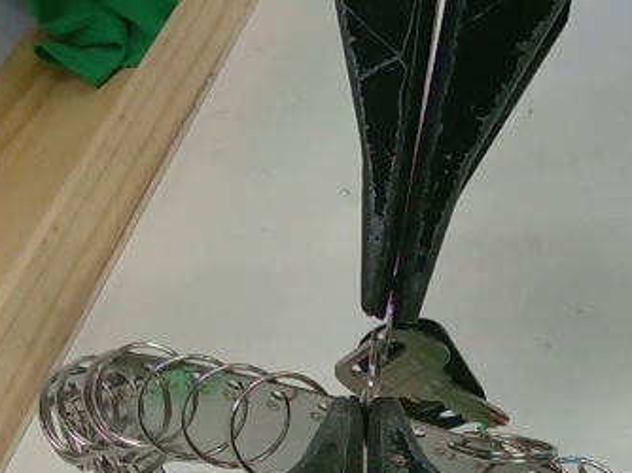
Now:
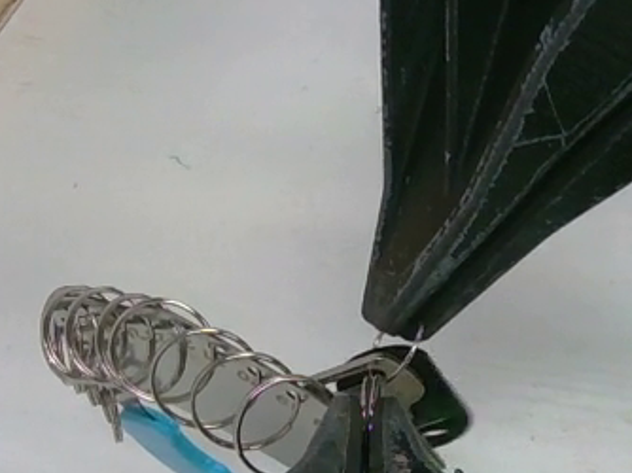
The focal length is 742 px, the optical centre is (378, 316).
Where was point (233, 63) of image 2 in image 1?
hidden
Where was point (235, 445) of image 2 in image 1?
moved
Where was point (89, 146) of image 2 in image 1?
[272, 194]
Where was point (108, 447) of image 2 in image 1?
hidden
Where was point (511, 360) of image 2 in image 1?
out of view
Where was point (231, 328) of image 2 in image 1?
hidden
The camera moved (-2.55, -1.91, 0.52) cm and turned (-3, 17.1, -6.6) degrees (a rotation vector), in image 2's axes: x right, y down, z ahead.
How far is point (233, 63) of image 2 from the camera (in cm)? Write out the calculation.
In image 1: hidden, so can't triangulate
Depth by eye ≈ 44.4 cm
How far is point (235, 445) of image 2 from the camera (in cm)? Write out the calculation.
In image 1: it moved, so can't triangulate
Depth by eye ≈ 15.5 cm
